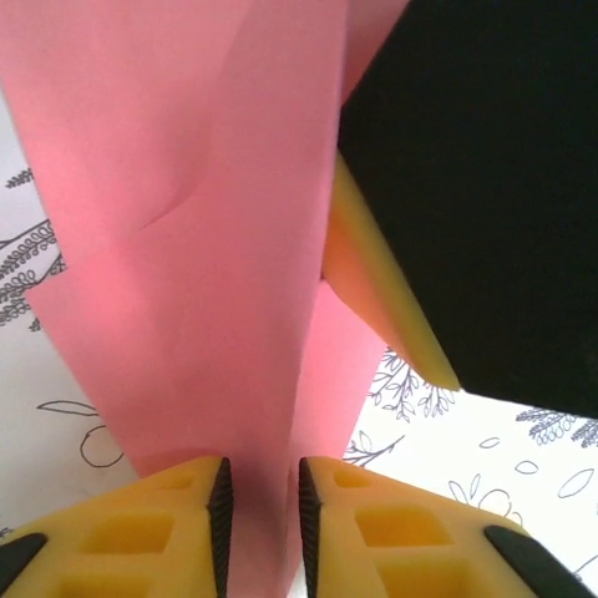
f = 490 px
Input: How far is it from the fingertips to the part-folded pink sheet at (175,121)? Round it.
Output: 7 centimeters
